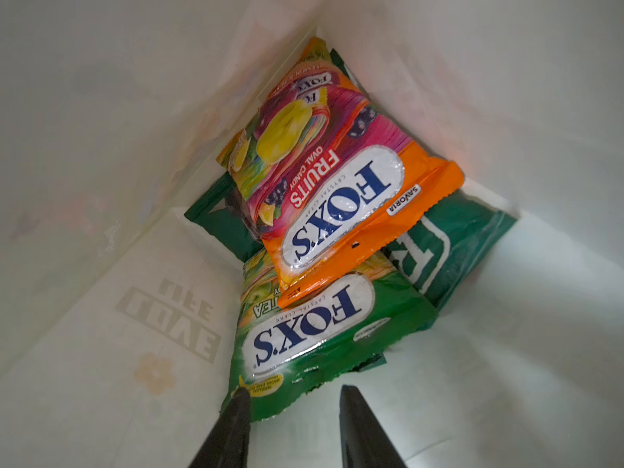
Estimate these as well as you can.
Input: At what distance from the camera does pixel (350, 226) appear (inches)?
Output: Depth: 6.8 inches.
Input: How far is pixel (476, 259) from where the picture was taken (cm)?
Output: Roughly 13.8 centimeters from the viewpoint.
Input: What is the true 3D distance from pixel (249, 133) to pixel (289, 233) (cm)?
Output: ~9.2 centimeters
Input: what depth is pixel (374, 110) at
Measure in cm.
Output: It's roughly 17.9 centimeters from the lens.
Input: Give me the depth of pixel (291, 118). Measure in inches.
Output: Close to 7.7 inches.
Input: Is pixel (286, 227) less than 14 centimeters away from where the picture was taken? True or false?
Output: false
